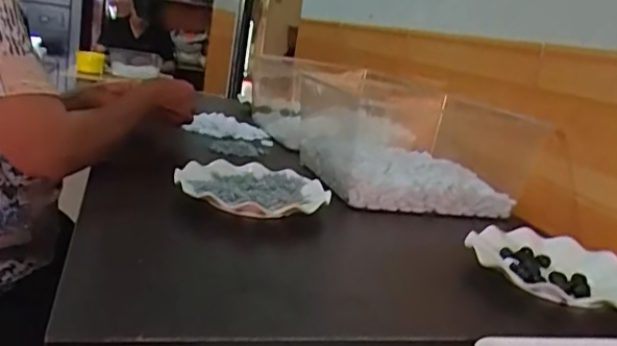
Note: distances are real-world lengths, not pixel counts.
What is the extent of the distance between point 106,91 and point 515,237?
2.182ft

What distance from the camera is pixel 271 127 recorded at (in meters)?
1.225

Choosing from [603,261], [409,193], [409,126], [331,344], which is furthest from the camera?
[409,126]

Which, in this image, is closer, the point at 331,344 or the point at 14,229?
the point at 331,344

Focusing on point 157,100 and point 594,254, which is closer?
point 594,254

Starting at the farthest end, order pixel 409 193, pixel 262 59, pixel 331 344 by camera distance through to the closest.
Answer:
1. pixel 262 59
2. pixel 409 193
3. pixel 331 344

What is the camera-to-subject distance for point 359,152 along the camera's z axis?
2.704ft

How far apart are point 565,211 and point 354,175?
28.4 centimetres

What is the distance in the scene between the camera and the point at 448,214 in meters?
0.801

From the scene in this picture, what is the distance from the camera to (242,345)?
42.1cm

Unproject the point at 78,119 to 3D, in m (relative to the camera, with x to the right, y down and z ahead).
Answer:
(-0.288, -0.067, 0.745)

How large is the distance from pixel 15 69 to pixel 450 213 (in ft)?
1.855

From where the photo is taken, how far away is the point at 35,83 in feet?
2.232

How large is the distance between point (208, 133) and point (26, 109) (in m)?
0.432

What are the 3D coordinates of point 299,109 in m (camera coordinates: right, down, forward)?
(-0.018, -0.132, 1.241)

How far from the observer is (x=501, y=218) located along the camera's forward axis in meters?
0.829

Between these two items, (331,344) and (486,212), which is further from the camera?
(486,212)

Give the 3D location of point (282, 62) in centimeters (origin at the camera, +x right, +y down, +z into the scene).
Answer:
(-7.3, -31.9, 170.6)

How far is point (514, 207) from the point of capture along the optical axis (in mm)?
832

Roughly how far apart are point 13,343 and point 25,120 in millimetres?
301

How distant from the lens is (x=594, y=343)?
1.597ft

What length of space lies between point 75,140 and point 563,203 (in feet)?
2.075

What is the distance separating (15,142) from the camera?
0.747 metres
